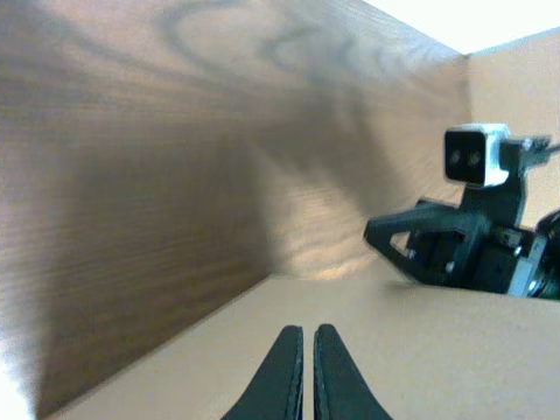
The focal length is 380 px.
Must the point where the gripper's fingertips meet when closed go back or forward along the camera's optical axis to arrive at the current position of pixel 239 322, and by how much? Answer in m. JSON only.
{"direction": "forward", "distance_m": 0.170}

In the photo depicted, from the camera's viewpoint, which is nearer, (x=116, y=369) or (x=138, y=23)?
(x=116, y=369)

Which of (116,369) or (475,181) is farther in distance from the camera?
(475,181)

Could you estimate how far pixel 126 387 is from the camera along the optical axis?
22.4cm

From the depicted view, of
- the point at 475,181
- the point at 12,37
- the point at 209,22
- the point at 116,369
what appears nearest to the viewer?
the point at 12,37

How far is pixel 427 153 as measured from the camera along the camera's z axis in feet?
2.138

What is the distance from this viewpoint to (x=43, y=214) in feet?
0.719

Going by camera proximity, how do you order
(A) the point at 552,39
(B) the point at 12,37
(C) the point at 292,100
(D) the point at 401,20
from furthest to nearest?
(A) the point at 552,39, (D) the point at 401,20, (C) the point at 292,100, (B) the point at 12,37

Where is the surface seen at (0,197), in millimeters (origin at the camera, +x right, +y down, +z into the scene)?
(-145, -6, 205)

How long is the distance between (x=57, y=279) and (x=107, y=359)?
0.195 feet

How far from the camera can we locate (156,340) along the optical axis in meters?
0.264

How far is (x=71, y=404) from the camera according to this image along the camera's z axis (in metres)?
0.223

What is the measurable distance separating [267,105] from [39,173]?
0.200 m

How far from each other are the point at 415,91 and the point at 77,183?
1.826 feet

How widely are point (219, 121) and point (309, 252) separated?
6.32 inches

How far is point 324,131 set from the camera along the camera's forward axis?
424 mm

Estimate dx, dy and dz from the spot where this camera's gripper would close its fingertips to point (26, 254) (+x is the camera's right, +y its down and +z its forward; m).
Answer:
(-0.142, -0.010, 0.117)

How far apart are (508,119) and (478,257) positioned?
705 millimetres

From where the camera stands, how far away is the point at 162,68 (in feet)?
0.913

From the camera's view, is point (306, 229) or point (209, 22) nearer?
point (209, 22)

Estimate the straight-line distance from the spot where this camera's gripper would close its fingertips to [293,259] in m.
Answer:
0.277

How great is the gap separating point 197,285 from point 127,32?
18.4cm

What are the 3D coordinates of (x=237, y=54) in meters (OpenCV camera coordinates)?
(-0.037, -0.136, 0.333)

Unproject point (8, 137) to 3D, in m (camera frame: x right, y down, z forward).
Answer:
(-0.143, -0.039, 0.209)

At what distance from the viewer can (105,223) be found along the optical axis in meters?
0.244

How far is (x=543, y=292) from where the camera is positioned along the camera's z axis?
257 mm

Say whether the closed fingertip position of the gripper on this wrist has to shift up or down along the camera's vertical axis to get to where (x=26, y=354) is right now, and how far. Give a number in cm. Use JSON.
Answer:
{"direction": "down", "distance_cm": 4.3}
